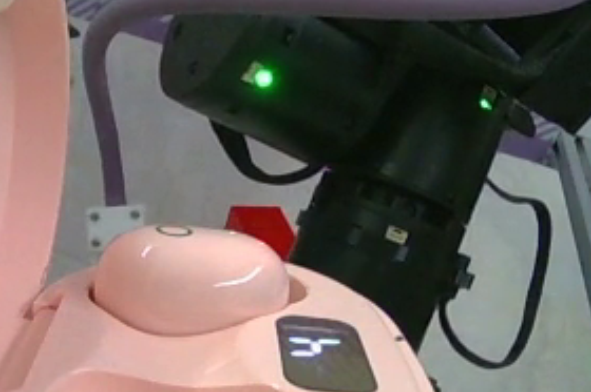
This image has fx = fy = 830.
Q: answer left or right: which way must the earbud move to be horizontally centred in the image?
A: right
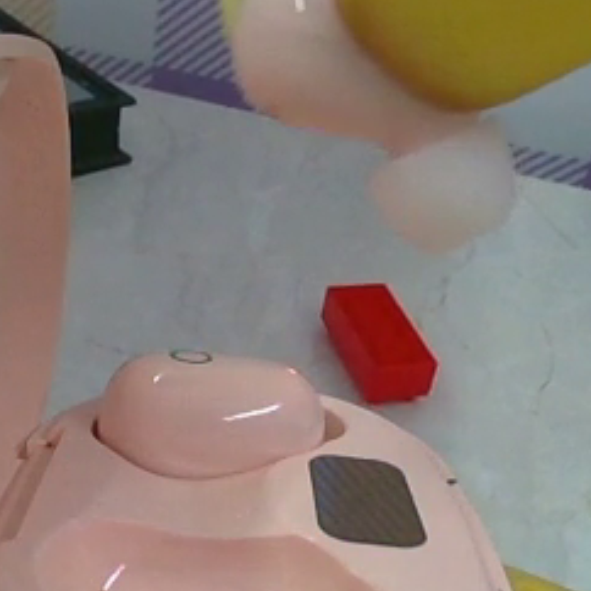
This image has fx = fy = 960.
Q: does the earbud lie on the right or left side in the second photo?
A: left
